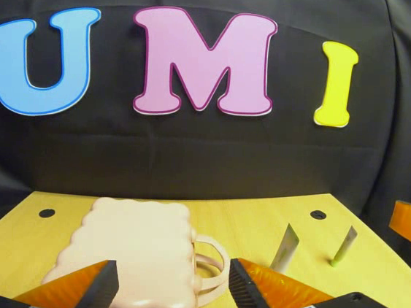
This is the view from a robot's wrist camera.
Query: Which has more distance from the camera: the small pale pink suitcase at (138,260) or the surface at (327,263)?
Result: The surface at (327,263) sits farther back.
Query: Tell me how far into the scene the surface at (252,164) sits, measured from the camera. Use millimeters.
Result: Somewhere near 685mm.
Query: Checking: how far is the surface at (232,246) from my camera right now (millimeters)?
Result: 549mm or so.
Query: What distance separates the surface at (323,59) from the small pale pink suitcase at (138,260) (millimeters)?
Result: That's roughly 709mm.
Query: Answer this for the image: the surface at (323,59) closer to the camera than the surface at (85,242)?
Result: No.
